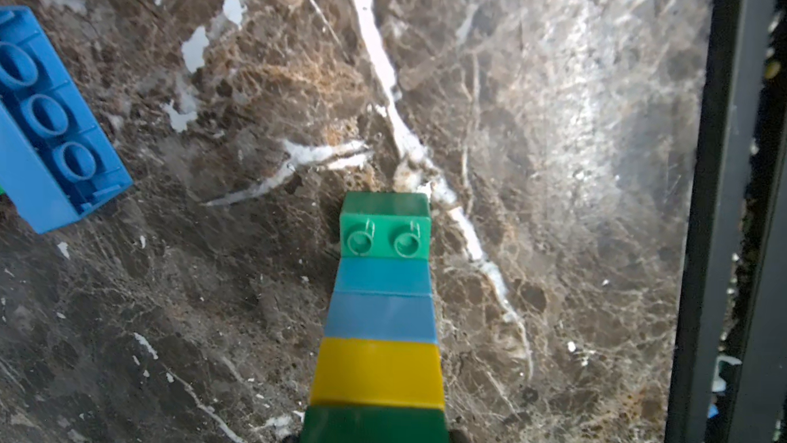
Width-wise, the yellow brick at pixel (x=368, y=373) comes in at 0.016 meters.
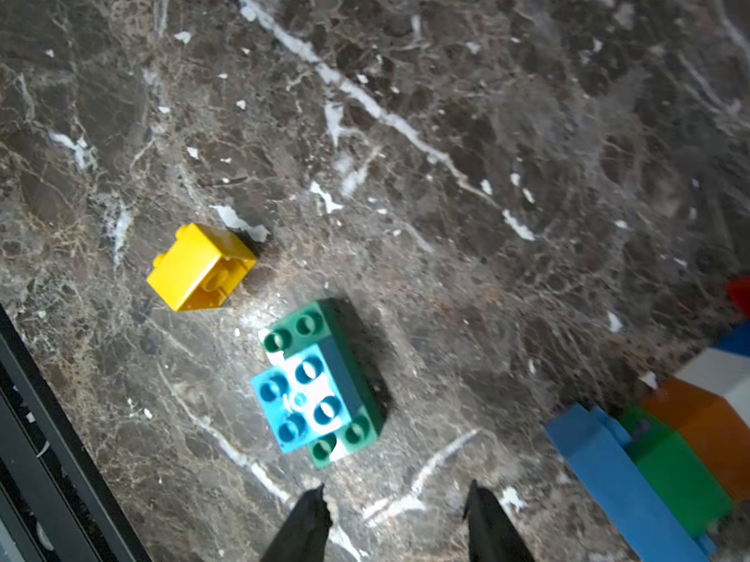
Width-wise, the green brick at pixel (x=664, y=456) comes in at 0.019 meters.
